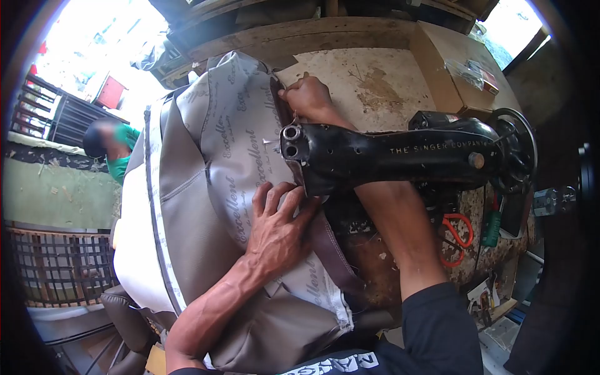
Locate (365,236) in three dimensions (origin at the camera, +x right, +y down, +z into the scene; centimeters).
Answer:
(11.8, 7.7, 31.3)

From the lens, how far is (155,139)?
36.0 cm

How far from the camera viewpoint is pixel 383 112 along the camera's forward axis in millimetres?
332

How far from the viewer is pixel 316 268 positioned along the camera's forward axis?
0.285m

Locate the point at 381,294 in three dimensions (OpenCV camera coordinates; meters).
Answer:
(0.152, 0.186, 0.289)

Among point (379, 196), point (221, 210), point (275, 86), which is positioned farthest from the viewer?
point (275, 86)

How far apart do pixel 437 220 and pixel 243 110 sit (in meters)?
0.429

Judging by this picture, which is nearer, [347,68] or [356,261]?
[356,261]

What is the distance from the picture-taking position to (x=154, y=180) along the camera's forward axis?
0.351 m

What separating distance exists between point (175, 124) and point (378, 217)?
37.8 cm

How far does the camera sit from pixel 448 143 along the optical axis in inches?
5.56

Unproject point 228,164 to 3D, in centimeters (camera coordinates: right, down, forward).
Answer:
(-12.3, -5.0, 32.3)

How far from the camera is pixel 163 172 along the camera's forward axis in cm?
31.8

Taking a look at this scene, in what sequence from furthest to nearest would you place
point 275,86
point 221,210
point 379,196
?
point 275,86, point 221,210, point 379,196

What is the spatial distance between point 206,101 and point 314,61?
271 mm

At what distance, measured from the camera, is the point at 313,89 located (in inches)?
11.08

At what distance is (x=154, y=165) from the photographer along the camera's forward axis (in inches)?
14.05

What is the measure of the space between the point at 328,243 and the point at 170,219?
0.943 ft

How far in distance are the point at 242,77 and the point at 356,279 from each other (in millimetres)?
399

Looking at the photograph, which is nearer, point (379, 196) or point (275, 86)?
point (379, 196)

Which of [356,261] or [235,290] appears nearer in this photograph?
[235,290]

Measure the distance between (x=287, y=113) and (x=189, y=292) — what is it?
379 millimetres

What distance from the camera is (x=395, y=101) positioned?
13.03 inches
